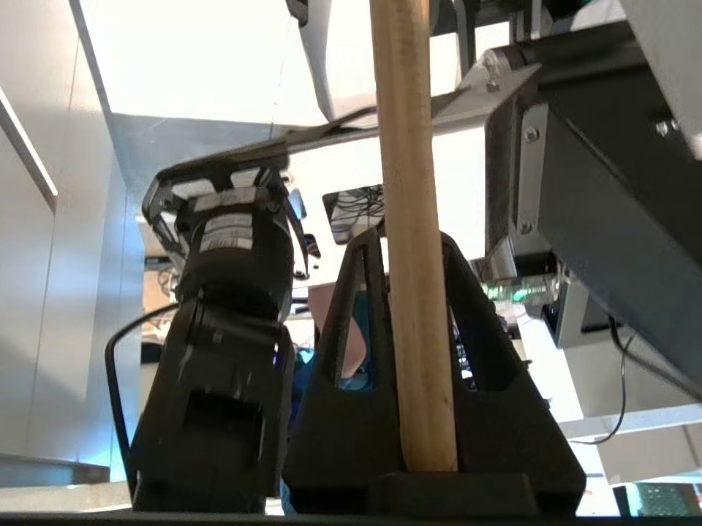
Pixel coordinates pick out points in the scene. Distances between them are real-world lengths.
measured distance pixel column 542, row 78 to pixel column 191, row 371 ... 13.2 in
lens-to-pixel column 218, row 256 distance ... 13.5 in
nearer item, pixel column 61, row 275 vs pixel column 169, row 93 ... pixel column 61, row 275
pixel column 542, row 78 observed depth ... 14.4 in
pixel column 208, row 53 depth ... 38.9 in
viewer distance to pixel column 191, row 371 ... 11.7 in
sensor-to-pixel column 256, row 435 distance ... 11.8 in
